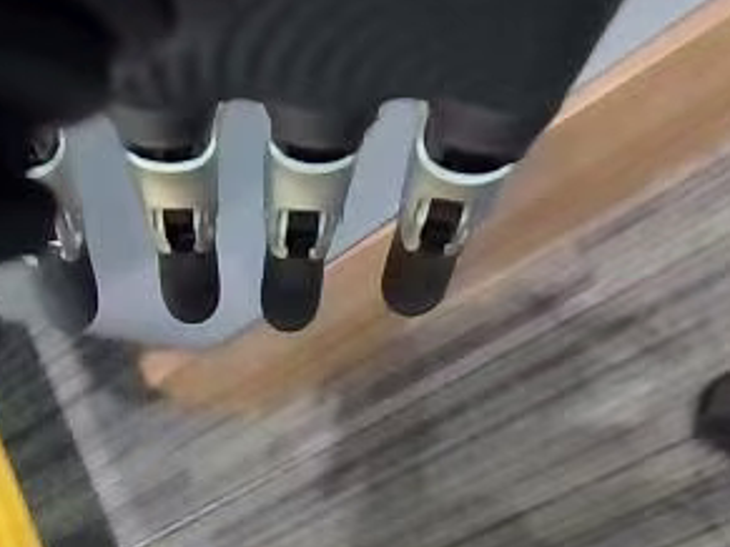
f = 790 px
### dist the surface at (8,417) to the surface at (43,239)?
Approximately 72.7 centimetres.

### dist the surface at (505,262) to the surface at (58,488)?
Approximately 43.5 centimetres.

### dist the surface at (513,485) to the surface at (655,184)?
Approximately 23.3 centimetres.

